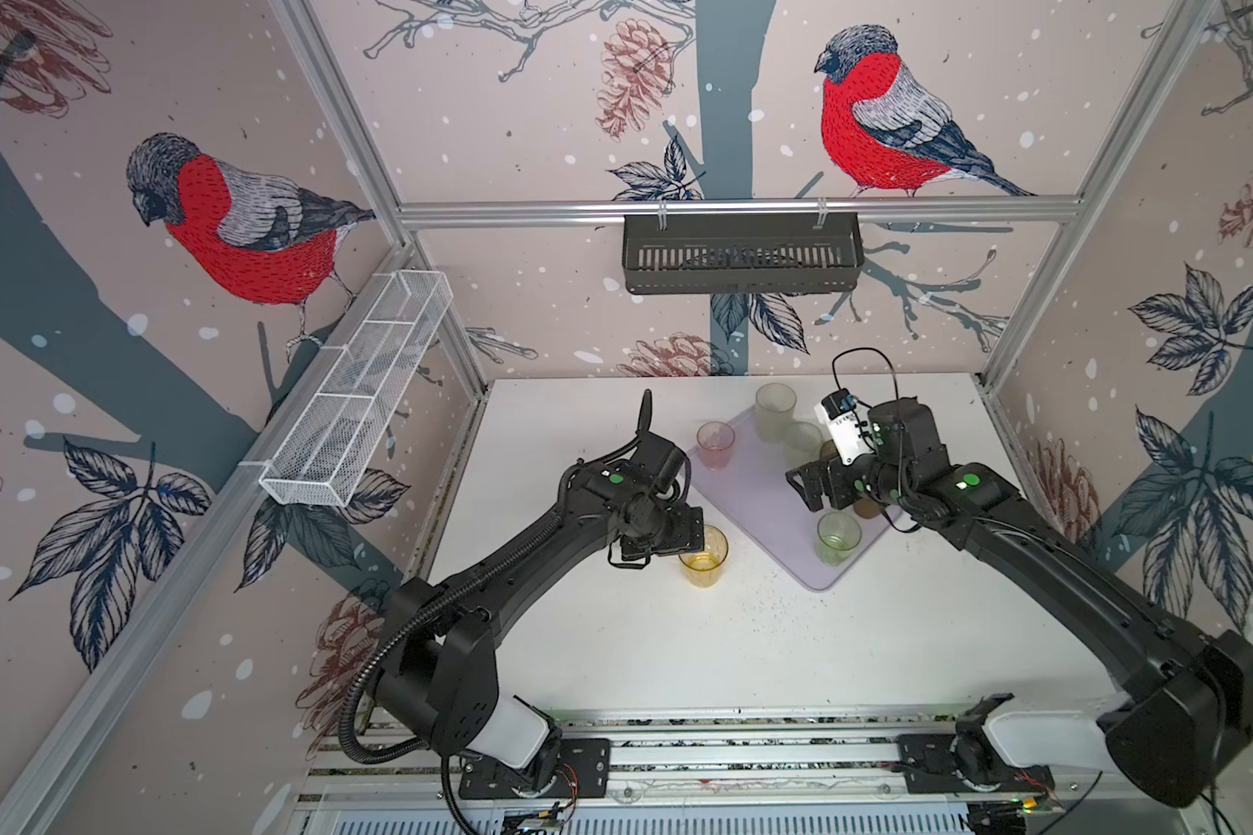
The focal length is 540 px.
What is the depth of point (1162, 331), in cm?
77.5
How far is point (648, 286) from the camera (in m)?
0.925
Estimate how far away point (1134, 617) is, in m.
0.437
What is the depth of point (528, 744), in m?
0.617
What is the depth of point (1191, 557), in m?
0.743
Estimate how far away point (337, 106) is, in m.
0.794
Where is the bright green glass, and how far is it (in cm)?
(838, 535), 95.8 cm
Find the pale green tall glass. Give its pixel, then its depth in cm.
(773, 399), 105.8 cm
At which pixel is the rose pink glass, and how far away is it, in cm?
(714, 438), 107.5 cm
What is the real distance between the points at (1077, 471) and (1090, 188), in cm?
48.7
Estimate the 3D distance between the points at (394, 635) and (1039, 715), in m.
0.640
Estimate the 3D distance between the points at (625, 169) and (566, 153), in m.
0.099
